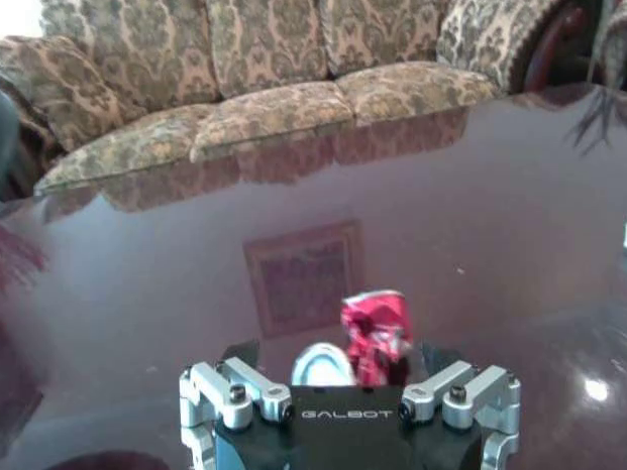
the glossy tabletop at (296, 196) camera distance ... 55.4 cm.
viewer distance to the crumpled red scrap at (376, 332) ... 25.1 cm.
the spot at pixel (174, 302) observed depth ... 39.0 cm.
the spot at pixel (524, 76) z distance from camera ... 112.4 cm.
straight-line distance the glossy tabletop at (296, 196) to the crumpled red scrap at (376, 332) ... 32.9 cm.
